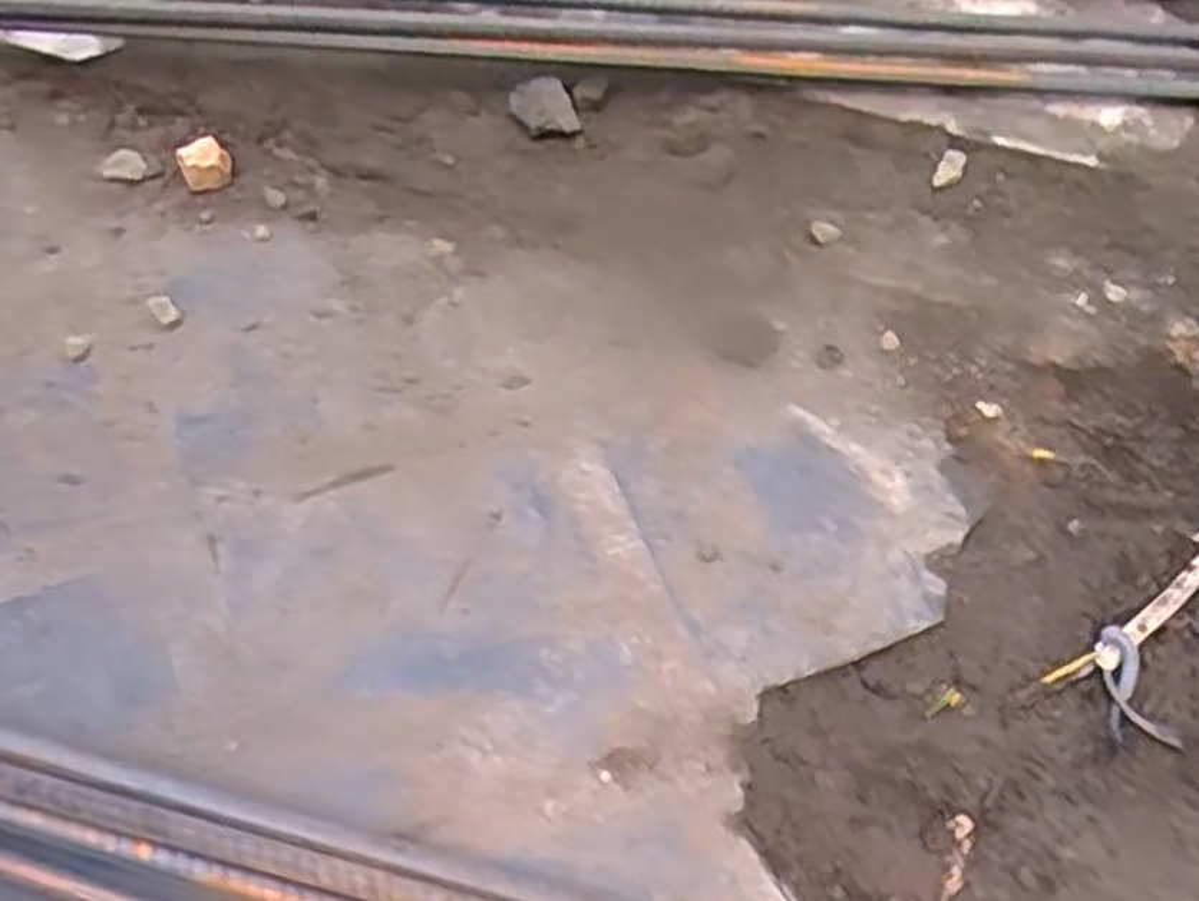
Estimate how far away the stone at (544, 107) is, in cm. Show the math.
Endpoints: (509, 106), (574, 107)
True size ≈ 4.4 cm
Size in the image = √((574 − 509)² + (107 − 106)²) = 65 px
Focal length ≈ 1070 px
Depth = focal length × true size ÷ size in the image = 1070 × 4.4 ÷ 65 = 72.4 cm
